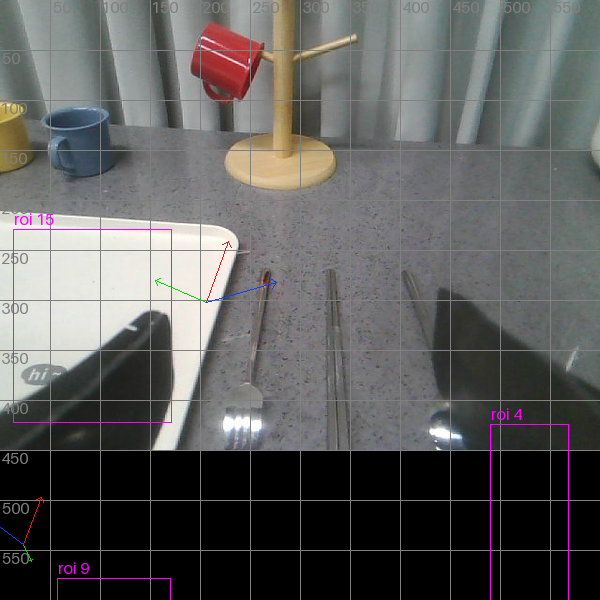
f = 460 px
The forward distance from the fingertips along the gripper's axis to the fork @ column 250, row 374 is 0.176m.
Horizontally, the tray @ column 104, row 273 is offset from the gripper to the left.
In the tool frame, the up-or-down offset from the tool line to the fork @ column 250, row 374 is 0.156m down.
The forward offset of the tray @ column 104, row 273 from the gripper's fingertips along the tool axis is 0.279m.
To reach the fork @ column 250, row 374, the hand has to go left.
